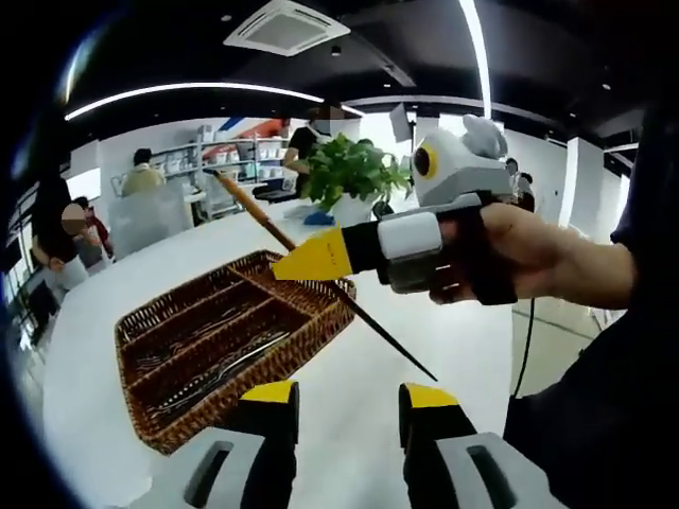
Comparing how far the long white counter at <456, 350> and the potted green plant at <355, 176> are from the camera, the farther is the potted green plant.
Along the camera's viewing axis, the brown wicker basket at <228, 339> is two hundred forty-nine millimetres out.
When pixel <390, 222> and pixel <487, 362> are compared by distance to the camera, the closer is pixel <390, 222>.
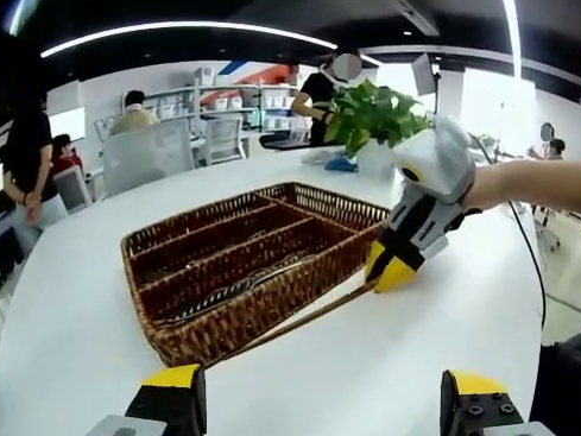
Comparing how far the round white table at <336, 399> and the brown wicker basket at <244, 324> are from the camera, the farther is the brown wicker basket.
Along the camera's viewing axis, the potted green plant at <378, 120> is six hundred fifty-three millimetres out.
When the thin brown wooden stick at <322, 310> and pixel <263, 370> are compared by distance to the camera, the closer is pixel <263, 370>.
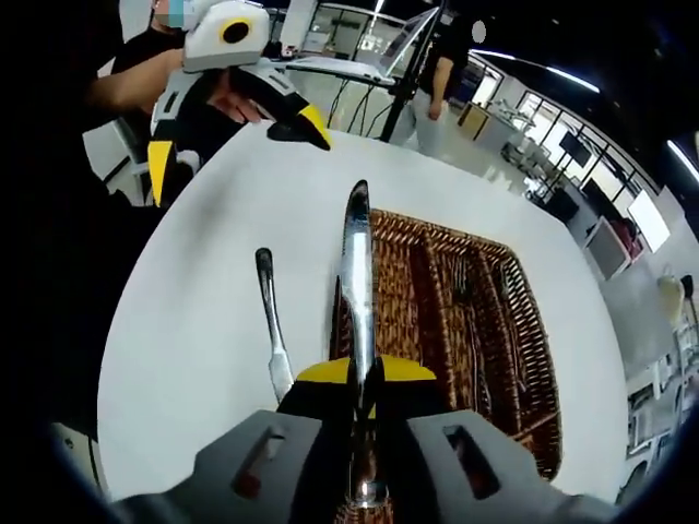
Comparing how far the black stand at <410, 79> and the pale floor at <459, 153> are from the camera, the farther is the pale floor.
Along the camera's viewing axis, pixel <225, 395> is one hundred forty-one millimetres out.
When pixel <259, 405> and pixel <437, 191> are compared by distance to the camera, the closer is pixel <259, 405>.
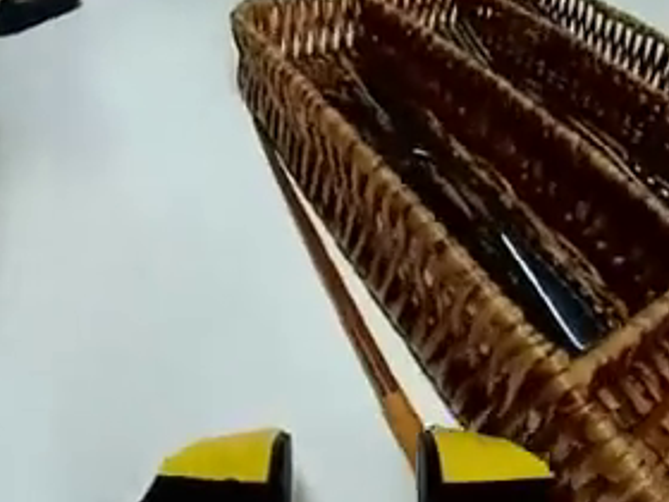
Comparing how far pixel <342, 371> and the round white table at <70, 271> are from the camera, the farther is the round white table at <70, 271>.
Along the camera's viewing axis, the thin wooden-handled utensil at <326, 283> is one hundred eighty-eight millimetres out.
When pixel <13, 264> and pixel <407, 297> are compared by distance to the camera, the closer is pixel <407, 297>.
